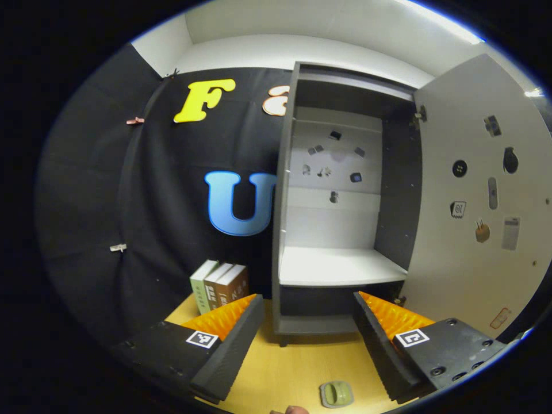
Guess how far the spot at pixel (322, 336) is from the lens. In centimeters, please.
47.9 cm
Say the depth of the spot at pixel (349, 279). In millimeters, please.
384 mm
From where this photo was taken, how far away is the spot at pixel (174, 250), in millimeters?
782 mm
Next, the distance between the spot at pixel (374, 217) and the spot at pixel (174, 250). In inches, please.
36.0 in
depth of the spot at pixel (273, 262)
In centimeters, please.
37.7 cm
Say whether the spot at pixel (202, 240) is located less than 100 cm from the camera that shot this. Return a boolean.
True
